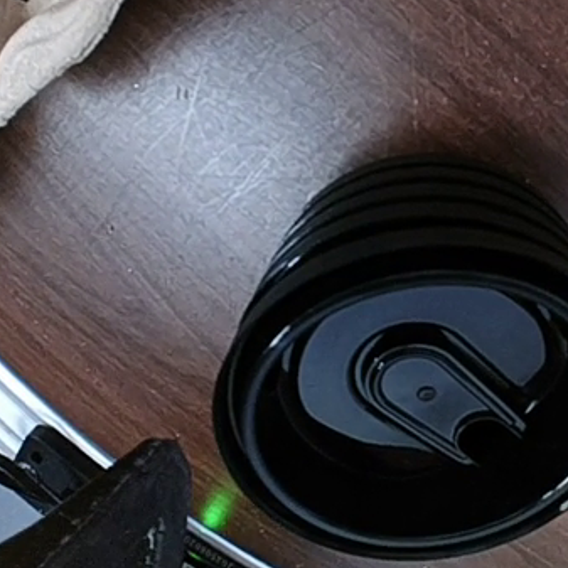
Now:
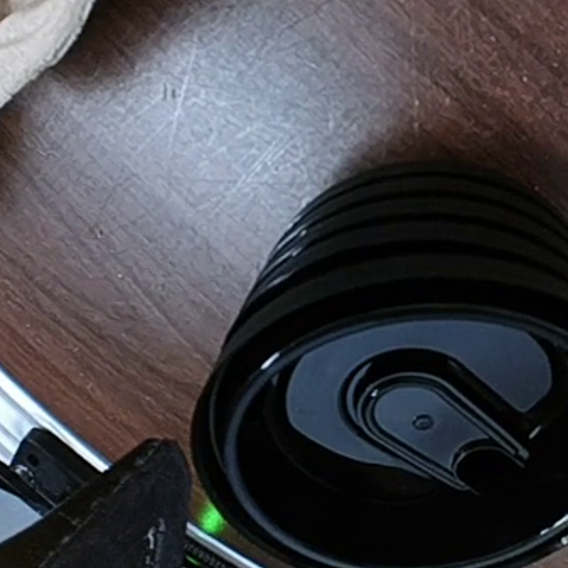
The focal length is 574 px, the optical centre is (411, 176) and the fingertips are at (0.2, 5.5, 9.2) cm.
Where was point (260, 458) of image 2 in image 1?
[276, 427]
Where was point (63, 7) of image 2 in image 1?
[91, 8]
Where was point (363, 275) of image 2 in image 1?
[375, 247]
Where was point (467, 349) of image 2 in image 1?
[468, 322]
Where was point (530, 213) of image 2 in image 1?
[521, 198]
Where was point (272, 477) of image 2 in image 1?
[286, 448]
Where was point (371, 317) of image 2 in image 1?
[379, 284]
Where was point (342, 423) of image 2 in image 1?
[351, 397]
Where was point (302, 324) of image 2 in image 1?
[316, 293]
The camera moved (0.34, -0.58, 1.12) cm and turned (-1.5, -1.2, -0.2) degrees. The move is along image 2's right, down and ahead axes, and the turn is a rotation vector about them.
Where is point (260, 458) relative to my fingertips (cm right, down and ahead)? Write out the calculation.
Same point in image 1: (276, 427)
Lens distortion: too large to triangulate
Depth by eye ≈ 10.5 cm
Right of the camera ≈ -3.1 cm
Down from the camera ≈ 5.8 cm
From the fingertips = (right, down, depth) - fingertips = (-3.1, 5.8, 10.5) - (0.2, 5.5, 9.2) = (-3.3, 0.3, 1.3) cm
Between the fingers? maybe
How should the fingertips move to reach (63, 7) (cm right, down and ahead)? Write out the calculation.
Same point in image 1: (91, 8)
Lens distortion: too large to triangulate
Depth by eye ≈ 10.3 cm
Right of the camera ≈ -7.4 cm
Down from the camera ≈ -3.6 cm
From the fingertips = (right, down, depth) - fingertips = (-7.4, -3.6, 10.3) - (0.2, 5.5, 9.2) = (-7.6, -9.1, 1.1) cm
Between the fingers? no
